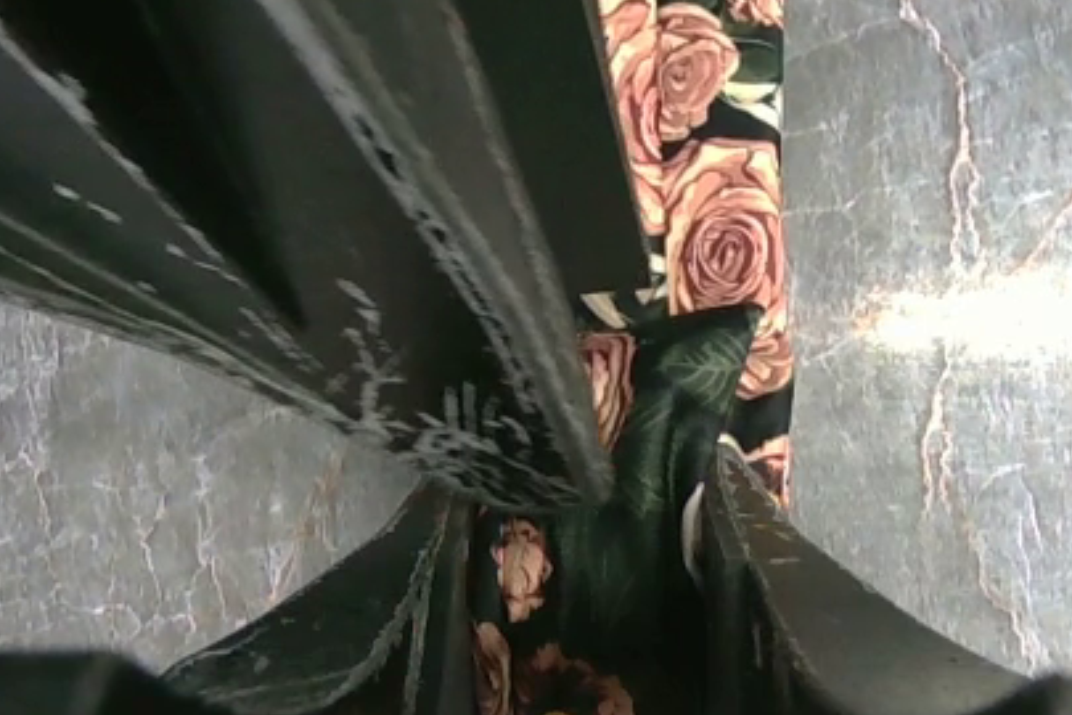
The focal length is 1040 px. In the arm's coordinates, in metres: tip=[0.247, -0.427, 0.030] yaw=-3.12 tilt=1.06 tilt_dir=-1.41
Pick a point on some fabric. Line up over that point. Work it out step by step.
Fabric: pixel (583, 599)
Going straight down, the gripper lands at: (602, 470)
Gap right in the image ≈ 0.002 m
Gap up in the image ≈ -0.016 m
Image right, in the arm's axes = (cos(yaw), sin(yaw)) = (cos(-3.12), sin(-3.12)) = (-1.000, -0.022)
Image up, in the arm's axes = (-sin(yaw), cos(yaw)) = (0.022, -1.000)
Move = gap right * image right + gap up * image up = 0.002 * (-1.000, -0.022) + (-0.016) * (0.022, -1.000) = (-0.002, 0.016) m
New position = tip + move = (0.247, -0.427) + (-0.002, 0.016) = (0.245, -0.411) m
Length of the move = sqrt((-0.002)^2 + 0.016^2) = 0.016 m
Lined up before the move (within 0.02 m)? 0.016 < 0.02, so yes
